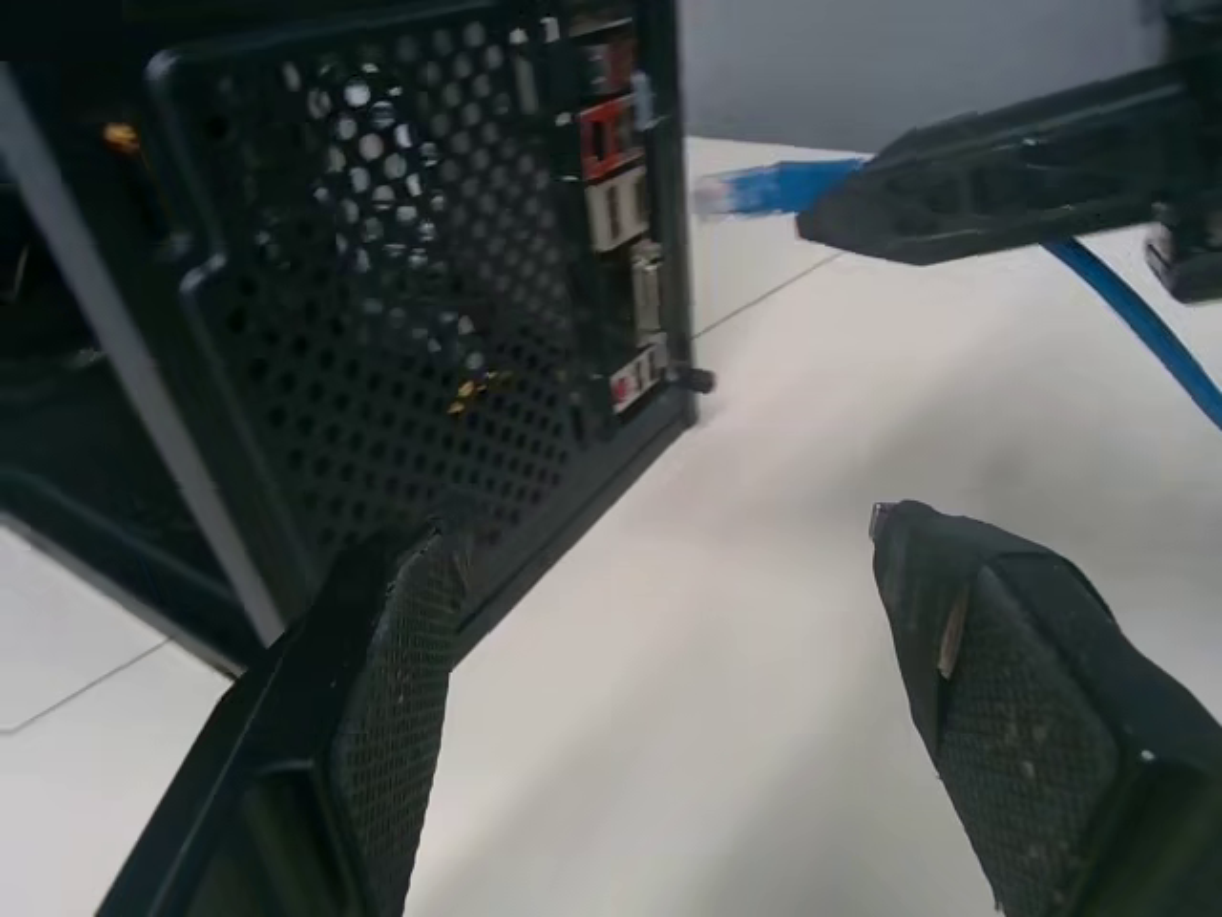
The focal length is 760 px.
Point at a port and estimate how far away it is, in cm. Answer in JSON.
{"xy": [617, 201], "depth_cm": 22.9}
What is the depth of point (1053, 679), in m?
0.06
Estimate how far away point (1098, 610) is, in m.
0.07
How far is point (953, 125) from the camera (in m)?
0.14
